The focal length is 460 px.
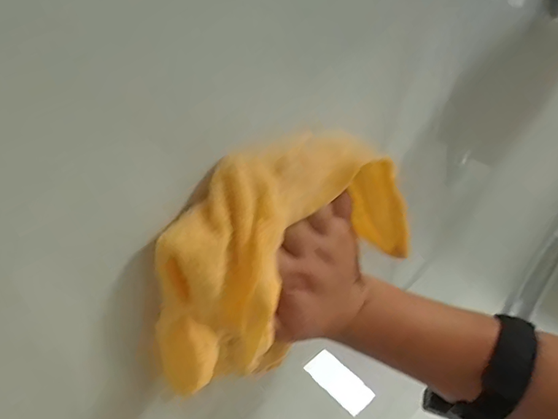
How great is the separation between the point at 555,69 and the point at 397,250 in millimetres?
259

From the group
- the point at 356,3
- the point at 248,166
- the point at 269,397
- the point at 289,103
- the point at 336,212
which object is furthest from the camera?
the point at 269,397

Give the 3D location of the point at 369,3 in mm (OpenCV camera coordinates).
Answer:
(121, -275, 617)

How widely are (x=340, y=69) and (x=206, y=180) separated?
550 mm

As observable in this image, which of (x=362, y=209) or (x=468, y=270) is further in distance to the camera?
(x=468, y=270)

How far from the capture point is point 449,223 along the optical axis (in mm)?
731

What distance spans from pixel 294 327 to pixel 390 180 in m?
0.11

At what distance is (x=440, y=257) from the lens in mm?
786

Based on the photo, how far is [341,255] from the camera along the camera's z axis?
0.940 ft

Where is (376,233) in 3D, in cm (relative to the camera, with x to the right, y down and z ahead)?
(6.5, 1.6, 30.3)

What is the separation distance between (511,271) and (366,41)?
1.388ft

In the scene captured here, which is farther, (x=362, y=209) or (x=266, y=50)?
(x=266, y=50)

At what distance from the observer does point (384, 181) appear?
0.28 meters

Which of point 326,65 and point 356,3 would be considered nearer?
point 356,3

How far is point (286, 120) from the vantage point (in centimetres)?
81.0

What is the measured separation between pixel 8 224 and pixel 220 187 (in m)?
0.75

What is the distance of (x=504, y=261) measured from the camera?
2.305 feet

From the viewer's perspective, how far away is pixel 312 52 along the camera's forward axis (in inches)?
28.62

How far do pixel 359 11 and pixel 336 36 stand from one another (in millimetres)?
58

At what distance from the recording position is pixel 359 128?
2.422 ft

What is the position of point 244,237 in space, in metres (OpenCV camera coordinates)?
(-0.016, 0.013, 0.215)

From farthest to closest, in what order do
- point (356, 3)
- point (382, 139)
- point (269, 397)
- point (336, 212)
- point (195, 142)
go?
point (269, 397), point (195, 142), point (382, 139), point (356, 3), point (336, 212)

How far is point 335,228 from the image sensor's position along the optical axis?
11.03 inches
